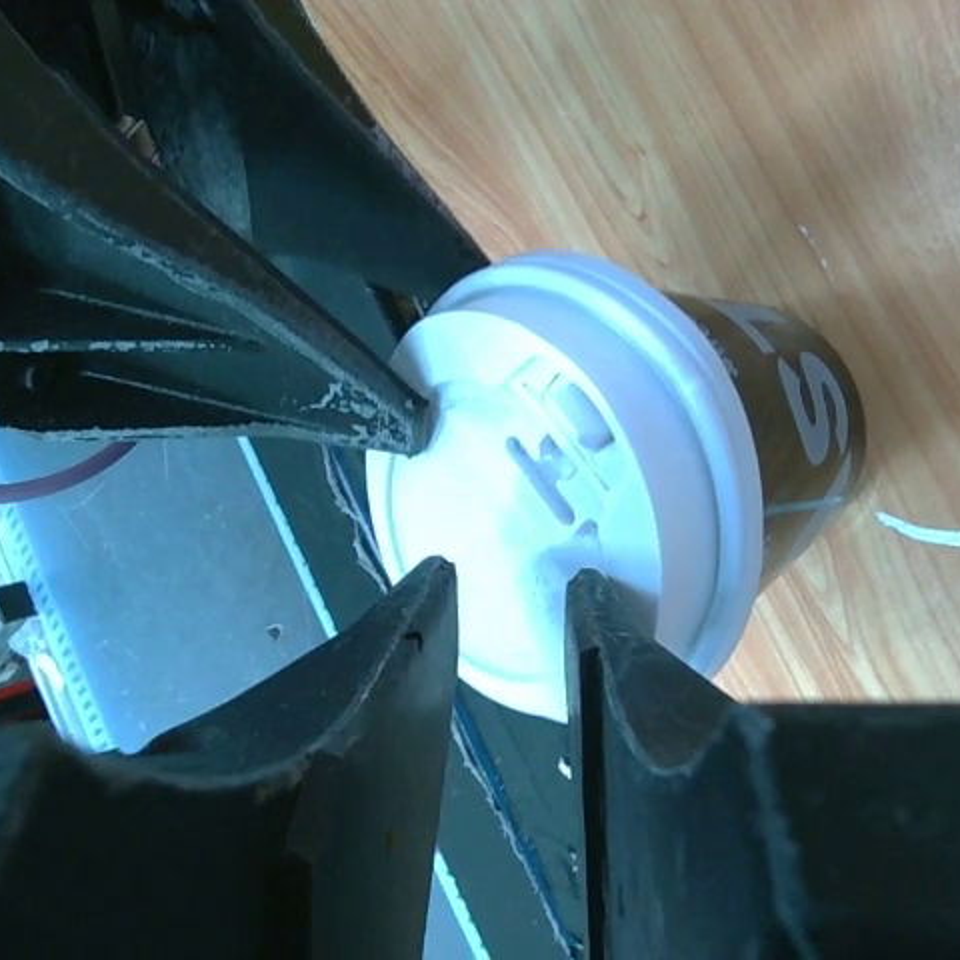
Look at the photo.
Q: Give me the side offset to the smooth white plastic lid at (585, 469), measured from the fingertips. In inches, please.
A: right: 0.5 inches
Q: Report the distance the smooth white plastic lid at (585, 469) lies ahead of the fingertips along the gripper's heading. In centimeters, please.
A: roughly 0.8 centimeters
